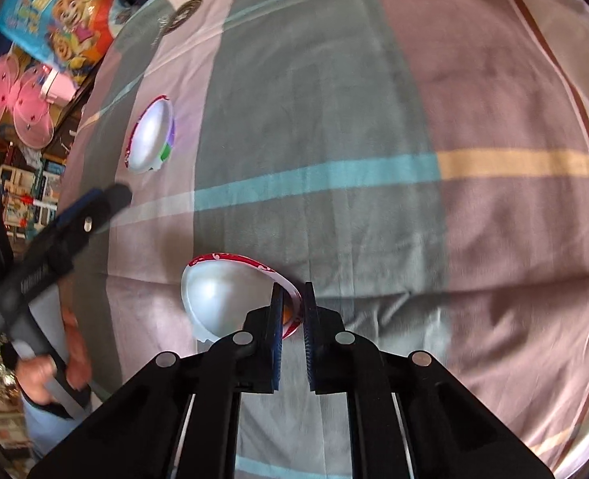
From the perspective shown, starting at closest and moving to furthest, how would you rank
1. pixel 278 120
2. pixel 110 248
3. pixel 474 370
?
pixel 474 370 < pixel 278 120 < pixel 110 248

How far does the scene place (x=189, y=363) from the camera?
6.5 cm

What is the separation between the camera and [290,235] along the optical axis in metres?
0.136

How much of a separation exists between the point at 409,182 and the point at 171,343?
195 mm

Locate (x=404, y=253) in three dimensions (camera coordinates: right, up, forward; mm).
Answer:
(54, -7, 114)

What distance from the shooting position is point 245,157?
15.2cm

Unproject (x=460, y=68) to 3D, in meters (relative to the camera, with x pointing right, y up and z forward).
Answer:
(0.106, 0.107, 0.103)

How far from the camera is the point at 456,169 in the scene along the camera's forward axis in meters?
0.106

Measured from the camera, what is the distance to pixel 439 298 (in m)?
0.104

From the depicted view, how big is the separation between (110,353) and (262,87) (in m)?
0.311

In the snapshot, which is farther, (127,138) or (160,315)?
(127,138)

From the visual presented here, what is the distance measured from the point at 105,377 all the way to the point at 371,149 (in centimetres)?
37.2

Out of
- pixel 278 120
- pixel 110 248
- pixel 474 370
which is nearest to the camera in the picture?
pixel 474 370

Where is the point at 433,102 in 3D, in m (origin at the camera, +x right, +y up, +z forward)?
(0.080, 0.078, 0.111)

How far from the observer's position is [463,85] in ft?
0.337

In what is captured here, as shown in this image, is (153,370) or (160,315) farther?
(160,315)

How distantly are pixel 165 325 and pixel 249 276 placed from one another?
0.100 meters

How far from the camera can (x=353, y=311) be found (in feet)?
0.391

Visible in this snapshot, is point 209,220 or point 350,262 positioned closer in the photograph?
point 350,262

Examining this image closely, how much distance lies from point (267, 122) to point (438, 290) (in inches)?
5.55

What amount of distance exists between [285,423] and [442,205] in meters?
0.157

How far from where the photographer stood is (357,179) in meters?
0.125

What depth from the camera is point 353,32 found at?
13.1cm
